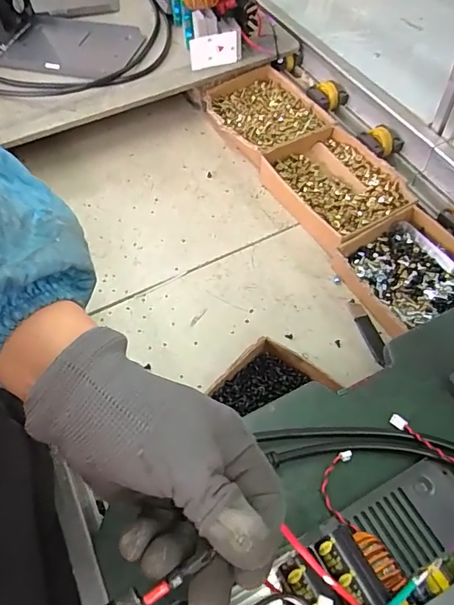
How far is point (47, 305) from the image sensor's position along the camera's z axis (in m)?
0.241

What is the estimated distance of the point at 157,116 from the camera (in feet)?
2.911

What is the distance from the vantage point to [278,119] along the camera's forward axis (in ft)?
2.617

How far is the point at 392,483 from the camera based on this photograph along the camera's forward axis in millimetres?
417

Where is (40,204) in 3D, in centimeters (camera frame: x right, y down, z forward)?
(-11.9, -6.2, 29.7)

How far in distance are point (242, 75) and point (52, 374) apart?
0.773 metres

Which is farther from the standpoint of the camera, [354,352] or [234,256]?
[234,256]

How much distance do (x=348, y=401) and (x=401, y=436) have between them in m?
0.057

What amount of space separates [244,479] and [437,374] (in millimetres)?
312

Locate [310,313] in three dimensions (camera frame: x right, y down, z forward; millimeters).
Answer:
(112, 15, 622)

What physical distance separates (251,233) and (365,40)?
441mm

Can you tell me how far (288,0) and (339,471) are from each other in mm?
945

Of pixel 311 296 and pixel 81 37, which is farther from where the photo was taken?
pixel 81 37

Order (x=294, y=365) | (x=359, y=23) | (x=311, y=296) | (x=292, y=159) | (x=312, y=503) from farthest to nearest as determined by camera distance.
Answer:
(x=359, y=23) > (x=292, y=159) > (x=311, y=296) > (x=294, y=365) > (x=312, y=503)

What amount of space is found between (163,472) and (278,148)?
0.643 metres

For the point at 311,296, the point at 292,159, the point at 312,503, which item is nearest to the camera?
the point at 312,503

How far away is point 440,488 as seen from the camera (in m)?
0.411

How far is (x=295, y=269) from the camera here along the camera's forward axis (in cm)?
66.3

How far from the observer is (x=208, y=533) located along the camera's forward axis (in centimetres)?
21.4

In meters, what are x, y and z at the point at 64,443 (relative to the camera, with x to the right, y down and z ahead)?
(-0.079, 0.069, 0.225)

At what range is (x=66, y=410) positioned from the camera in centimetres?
21.9

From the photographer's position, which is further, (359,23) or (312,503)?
(359,23)

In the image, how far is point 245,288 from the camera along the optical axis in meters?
0.648
